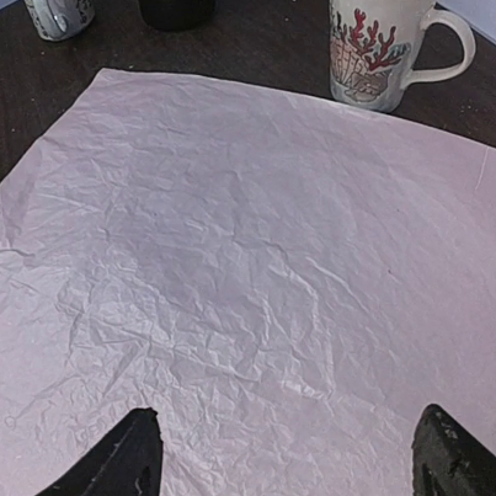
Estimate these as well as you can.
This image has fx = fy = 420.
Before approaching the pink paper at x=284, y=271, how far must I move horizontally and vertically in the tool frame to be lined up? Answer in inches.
Move the gripper 0.1 inches right and 3.1 inches down.
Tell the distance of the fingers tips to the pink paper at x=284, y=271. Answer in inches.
That's about 8.5 inches.
